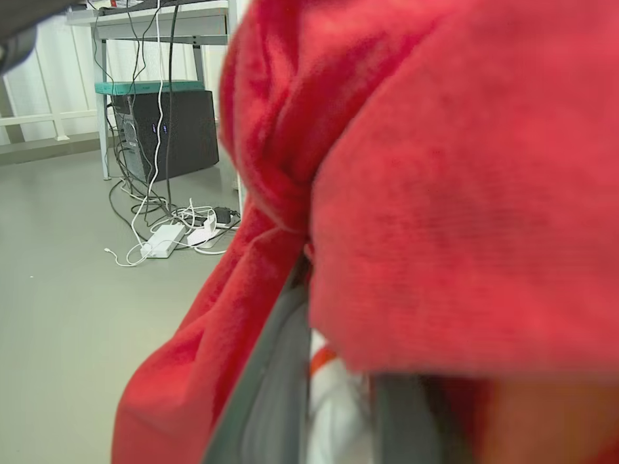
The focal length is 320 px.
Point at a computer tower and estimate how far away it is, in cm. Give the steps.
Location: (187, 125)
Edge pixels: (162, 94), (171, 177)
Size in the image = √((171 − 162)² + (177 − 94)²) = 83 px
True size ≈ 47.7 cm
Distance from the camera = focal length × true size ÷ size in the image = 320 × 47.7 ÷ 83 = 183.9 cm
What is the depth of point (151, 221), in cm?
138.7
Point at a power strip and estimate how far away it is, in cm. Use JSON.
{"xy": [160, 245], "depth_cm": 117.8}
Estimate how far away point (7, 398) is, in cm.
63.0
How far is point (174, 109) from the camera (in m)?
1.860
